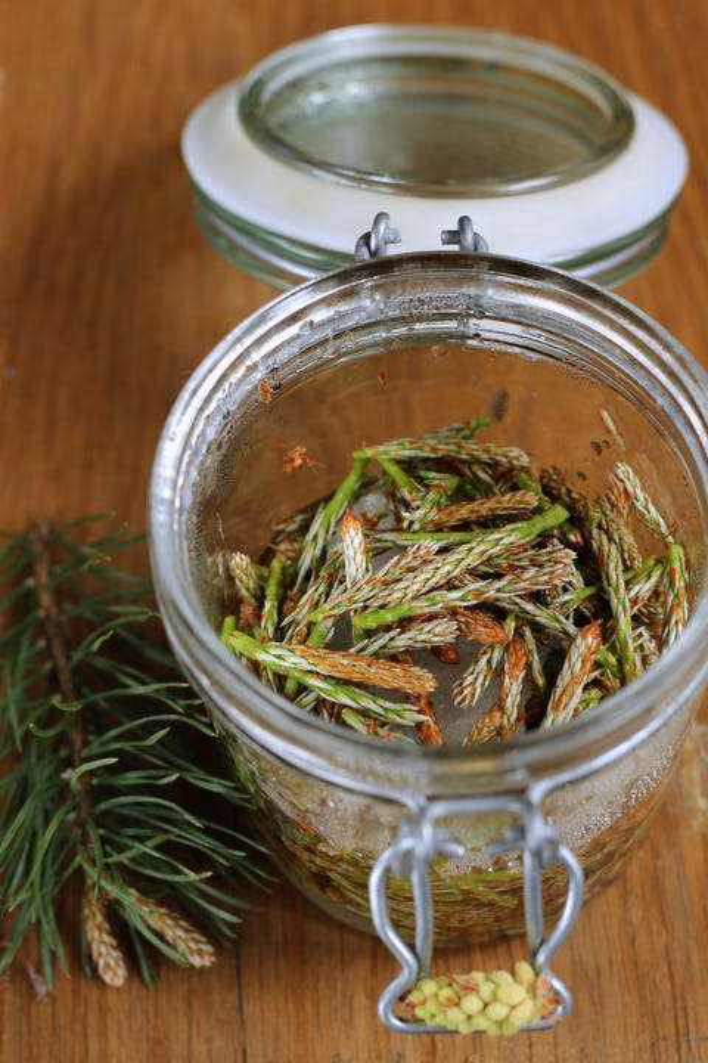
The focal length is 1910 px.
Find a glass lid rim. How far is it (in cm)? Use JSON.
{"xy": [425, 217], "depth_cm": 45.6}
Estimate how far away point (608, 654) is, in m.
0.382
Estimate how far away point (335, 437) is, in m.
0.432
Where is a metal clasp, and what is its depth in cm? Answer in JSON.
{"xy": [443, 843], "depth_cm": 33.4}
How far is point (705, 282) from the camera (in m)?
0.522
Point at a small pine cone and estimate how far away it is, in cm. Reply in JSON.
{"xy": [102, 942], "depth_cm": 39.8}
